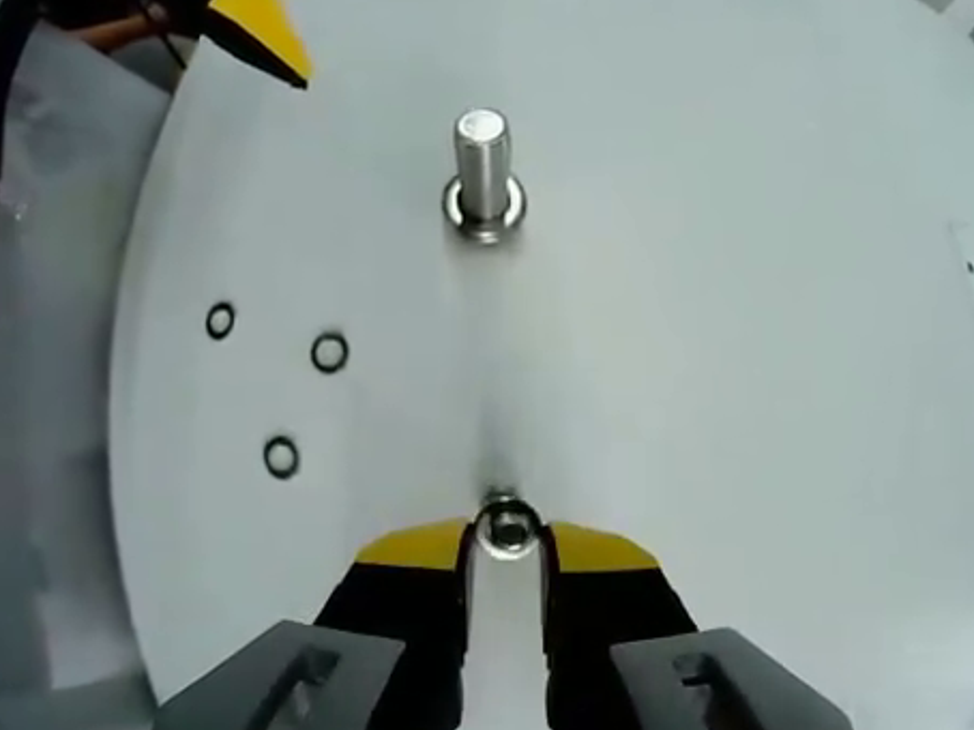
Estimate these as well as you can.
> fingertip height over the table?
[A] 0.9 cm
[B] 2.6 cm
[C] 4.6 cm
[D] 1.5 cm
[C]
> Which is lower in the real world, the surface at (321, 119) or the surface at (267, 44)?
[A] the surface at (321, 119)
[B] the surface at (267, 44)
[A]
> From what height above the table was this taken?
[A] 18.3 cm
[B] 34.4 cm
[A]
